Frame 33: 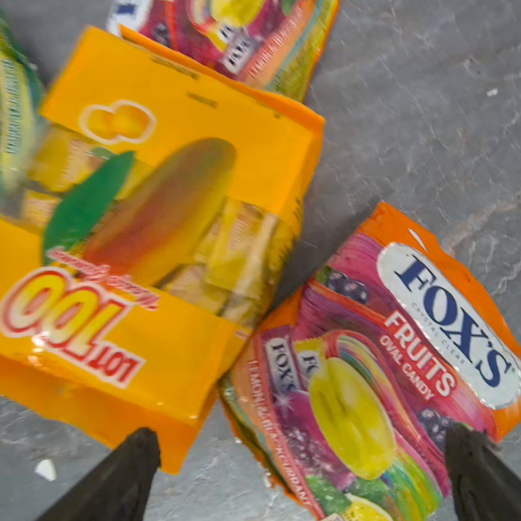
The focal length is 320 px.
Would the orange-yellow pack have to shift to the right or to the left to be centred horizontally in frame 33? right
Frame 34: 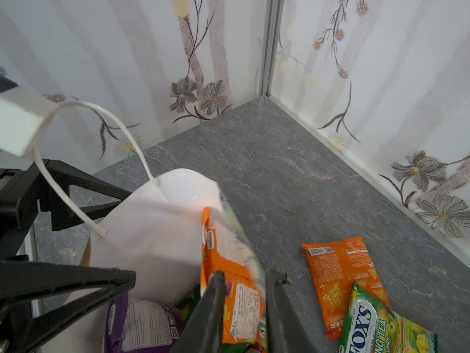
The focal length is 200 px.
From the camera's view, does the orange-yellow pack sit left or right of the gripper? right
